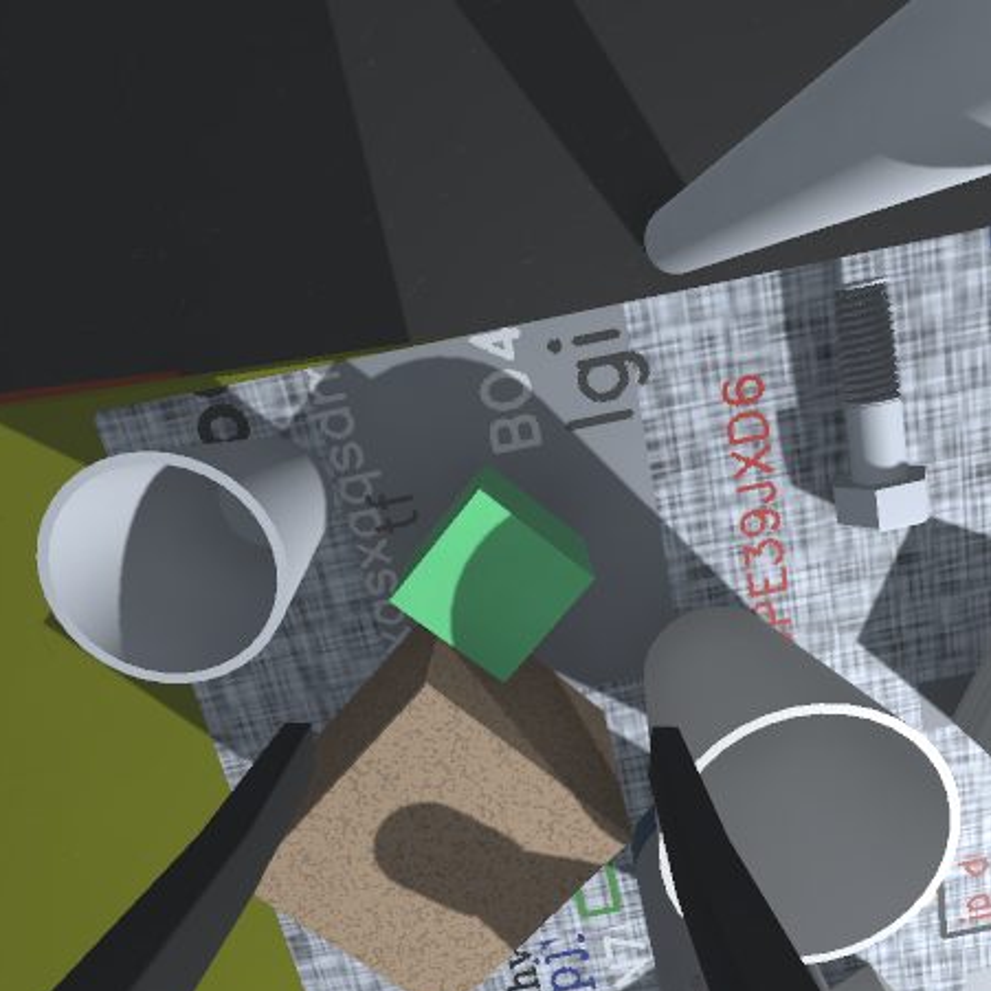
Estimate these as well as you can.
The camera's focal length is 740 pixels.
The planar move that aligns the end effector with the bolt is 5.1 inches right and 1.7 inches up.
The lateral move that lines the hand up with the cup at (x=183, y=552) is 4.4 inches left.
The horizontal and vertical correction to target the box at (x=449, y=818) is 0.7 inches left and 2.9 inches down.
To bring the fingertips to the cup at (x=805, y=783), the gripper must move 4.3 inches right, 3.6 inches down and 4.7 inches forward.
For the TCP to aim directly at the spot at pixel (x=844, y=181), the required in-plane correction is 7.2 inches right and 6.0 inches up.
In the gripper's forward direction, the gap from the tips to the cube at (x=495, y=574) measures 4.5 inches.
